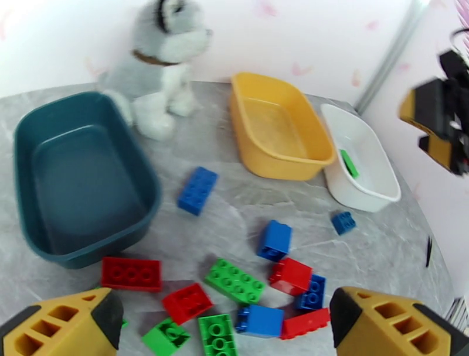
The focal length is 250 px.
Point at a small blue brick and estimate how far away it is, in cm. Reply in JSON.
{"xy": [343, 222], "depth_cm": 35.8}
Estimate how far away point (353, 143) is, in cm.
54.0
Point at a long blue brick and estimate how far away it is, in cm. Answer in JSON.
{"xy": [197, 190], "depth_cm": 31.8}
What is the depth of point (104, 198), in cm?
28.7
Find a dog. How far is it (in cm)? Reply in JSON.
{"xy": [158, 65], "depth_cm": 29.9}
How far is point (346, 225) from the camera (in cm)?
35.1
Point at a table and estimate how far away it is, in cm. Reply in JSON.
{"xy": [381, 264], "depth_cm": 35.2}
